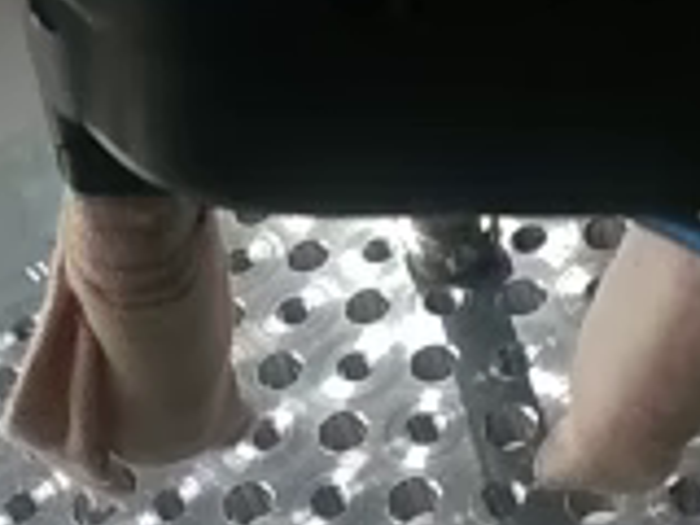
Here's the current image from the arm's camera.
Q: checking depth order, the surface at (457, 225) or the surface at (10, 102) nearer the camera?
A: The surface at (457, 225).
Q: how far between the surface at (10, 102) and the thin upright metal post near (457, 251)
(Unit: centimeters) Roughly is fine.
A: 142 cm.
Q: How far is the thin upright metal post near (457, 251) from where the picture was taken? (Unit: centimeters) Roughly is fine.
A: 24 cm.
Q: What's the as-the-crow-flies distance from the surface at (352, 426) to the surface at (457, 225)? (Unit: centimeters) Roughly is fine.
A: 4 cm.
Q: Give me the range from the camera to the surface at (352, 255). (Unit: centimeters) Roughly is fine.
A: 25 cm.
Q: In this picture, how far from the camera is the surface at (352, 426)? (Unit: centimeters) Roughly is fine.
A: 22 cm.
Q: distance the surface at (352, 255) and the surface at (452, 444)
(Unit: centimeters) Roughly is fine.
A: 5 cm.
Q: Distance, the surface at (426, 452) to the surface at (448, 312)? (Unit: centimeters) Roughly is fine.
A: 3 cm.
